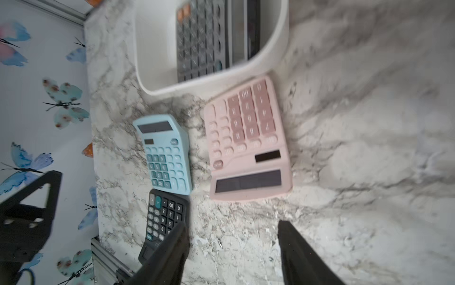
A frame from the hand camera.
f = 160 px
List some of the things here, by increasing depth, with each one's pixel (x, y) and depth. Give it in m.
pink calculator: [249, 159], 0.213 m
gray calculator: [202, 49], 0.246 m
white plastic bin: [155, 21], 0.276 m
light blue calculator: [166, 143], 0.300 m
black calculator: [166, 210], 0.324 m

